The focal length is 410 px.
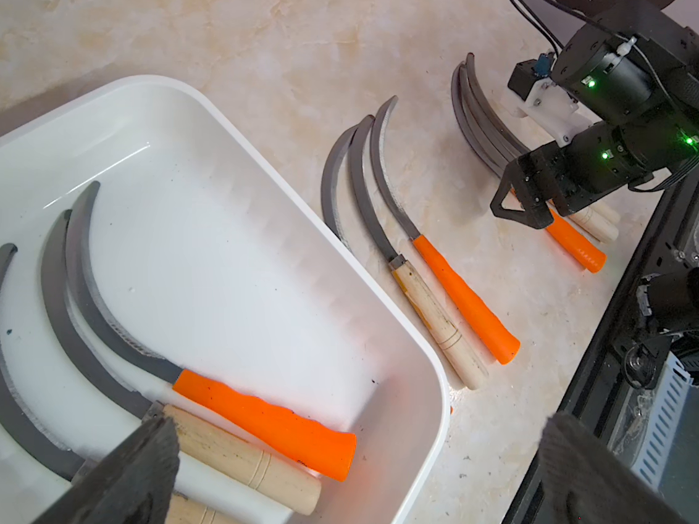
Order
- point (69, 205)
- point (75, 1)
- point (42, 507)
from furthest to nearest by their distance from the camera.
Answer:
point (75, 1) → point (69, 205) → point (42, 507)

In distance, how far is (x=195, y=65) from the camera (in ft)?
1.306

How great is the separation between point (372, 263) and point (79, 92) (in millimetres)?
303

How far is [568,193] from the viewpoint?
375mm

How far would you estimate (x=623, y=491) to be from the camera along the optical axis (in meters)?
0.075

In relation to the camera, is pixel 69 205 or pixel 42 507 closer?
pixel 42 507

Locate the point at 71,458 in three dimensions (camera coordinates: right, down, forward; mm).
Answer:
(-183, 118, 292)

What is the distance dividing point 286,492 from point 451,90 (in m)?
0.445

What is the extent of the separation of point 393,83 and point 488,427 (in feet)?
1.192

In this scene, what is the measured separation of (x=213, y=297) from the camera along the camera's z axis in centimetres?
35.3

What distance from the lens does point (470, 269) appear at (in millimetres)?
452

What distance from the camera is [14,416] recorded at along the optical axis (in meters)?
0.286

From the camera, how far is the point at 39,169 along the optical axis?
29.2 centimetres

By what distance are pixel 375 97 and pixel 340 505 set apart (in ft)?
1.230

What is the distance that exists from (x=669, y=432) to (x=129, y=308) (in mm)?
567

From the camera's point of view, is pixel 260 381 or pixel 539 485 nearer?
pixel 260 381

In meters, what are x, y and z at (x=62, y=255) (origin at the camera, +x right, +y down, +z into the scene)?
(-0.217, -0.007, 0.317)

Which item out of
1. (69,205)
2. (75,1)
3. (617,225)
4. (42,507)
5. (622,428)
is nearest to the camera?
(42,507)

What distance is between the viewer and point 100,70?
365 mm

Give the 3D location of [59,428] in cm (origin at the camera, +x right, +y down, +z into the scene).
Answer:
(-19.7, 10.3, 29.9)

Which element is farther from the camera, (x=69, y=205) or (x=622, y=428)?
(x=622, y=428)

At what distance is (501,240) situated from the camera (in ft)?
1.570

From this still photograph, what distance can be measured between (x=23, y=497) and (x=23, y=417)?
0.142 ft
